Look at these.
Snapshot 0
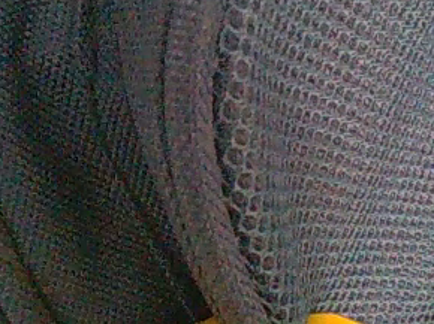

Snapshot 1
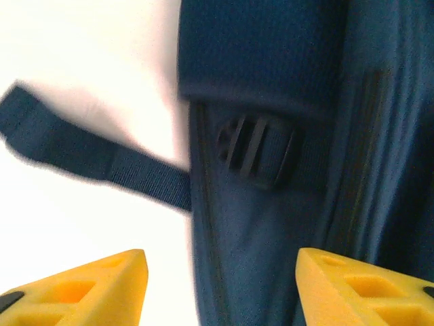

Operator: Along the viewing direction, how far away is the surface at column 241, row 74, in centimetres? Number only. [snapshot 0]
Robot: 6.8
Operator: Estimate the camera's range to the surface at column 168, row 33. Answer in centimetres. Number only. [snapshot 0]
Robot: 6.9
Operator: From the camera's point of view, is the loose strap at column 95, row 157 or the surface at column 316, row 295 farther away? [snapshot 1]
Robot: loose strap at column 95, row 157
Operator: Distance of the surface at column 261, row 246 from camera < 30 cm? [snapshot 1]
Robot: Yes.
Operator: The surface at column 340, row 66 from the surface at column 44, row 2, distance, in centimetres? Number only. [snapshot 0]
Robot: 4.4
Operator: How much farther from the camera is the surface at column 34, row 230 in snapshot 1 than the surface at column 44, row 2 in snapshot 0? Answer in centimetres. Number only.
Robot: 5.0
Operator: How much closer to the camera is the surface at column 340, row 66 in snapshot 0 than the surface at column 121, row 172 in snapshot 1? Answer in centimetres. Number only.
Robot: 6.8
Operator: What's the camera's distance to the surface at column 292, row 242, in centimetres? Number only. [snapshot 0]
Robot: 7.9
